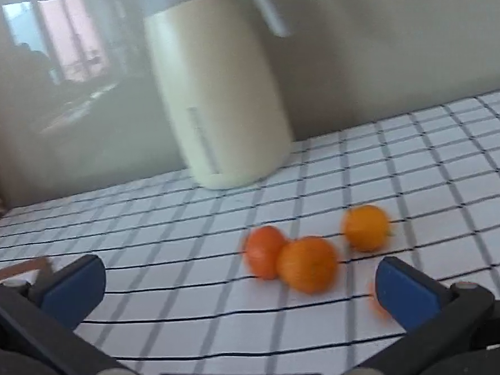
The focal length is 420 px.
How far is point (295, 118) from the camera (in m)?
0.58
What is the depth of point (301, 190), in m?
0.43
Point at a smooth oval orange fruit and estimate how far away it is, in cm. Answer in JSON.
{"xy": [306, 264], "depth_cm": 26.2}
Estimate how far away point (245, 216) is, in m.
0.42
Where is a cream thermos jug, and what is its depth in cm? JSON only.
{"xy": [212, 71], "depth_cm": 44.5}
